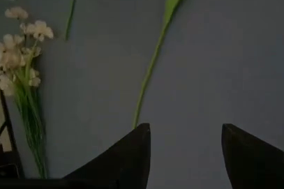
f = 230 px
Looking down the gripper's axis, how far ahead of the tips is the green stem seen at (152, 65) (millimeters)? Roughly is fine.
174 mm
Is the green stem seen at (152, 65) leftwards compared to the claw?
Yep
